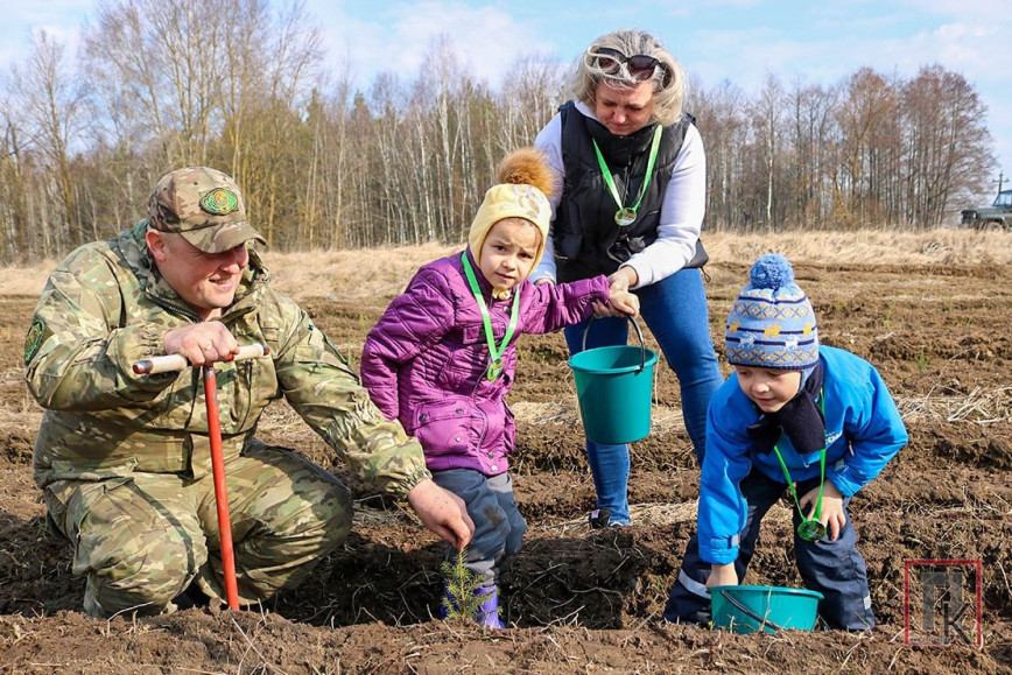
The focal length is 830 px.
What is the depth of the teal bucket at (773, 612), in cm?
215.8
